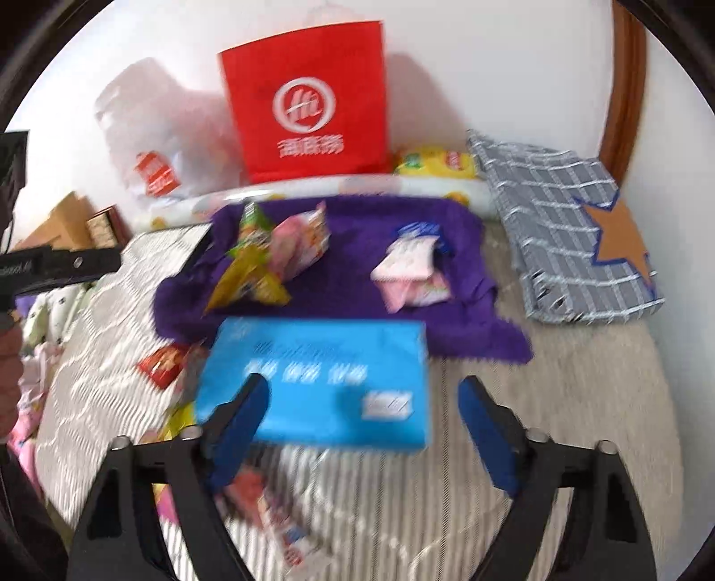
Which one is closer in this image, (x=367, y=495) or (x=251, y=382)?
(x=251, y=382)

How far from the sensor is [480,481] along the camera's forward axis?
0.160 m

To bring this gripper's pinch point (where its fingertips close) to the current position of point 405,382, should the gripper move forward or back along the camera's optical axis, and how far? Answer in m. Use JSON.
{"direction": "forward", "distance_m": 0.028}

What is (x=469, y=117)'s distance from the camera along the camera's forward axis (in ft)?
1.235

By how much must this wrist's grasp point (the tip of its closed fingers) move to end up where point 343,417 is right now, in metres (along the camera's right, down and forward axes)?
(-0.012, 0.027, 0.017)

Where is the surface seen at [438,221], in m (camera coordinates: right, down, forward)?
(0.092, -0.103, 0.320)

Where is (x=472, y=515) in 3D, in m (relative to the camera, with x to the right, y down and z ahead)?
(0.079, 0.153, 0.144)

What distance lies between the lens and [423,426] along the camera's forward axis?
0.142 m

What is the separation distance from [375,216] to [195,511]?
34.8cm

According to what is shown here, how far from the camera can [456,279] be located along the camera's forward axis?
262 millimetres

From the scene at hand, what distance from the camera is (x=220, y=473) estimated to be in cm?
6.1

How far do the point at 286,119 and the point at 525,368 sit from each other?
41.9 cm

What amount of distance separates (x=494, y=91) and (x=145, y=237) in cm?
69.5

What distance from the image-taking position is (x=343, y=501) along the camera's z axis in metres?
0.159

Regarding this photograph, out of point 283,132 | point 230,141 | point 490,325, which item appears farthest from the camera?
point 230,141

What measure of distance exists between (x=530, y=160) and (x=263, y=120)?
1.362 ft

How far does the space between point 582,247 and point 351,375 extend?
0.329m

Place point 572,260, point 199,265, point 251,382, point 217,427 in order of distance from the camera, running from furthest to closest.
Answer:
point 199,265
point 572,260
point 251,382
point 217,427

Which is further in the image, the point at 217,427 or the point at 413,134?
the point at 413,134

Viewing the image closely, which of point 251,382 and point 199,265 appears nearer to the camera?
point 251,382

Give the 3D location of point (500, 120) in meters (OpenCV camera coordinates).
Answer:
(0.246, -0.330, 0.367)

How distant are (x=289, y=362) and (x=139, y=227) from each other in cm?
48.3

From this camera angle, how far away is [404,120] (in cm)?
39.9

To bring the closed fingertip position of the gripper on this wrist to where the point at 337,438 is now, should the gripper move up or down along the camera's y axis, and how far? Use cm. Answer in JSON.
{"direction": "down", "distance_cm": 3.8}

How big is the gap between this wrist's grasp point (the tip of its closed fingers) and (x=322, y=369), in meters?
0.044

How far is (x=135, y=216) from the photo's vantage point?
1.255ft

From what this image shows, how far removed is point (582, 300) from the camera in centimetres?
22.2
